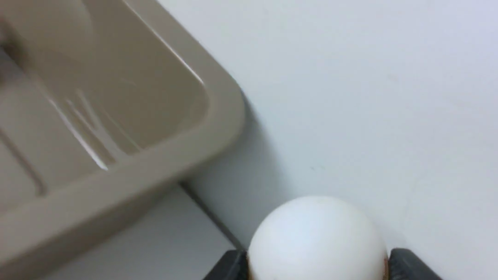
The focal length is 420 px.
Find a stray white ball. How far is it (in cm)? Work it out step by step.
Position in the image: (318, 250)
Endpoints: (249, 264), (386, 264)
Size in pixels = 386 - 249 = 137 px
True size ≈ 3.5 cm
Depth = focal length * true size / size in pixels = 420 * 3.5 / 137 = 10.7 cm
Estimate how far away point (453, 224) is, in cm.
13.3
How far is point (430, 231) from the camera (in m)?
0.141
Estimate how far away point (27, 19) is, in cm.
22.8
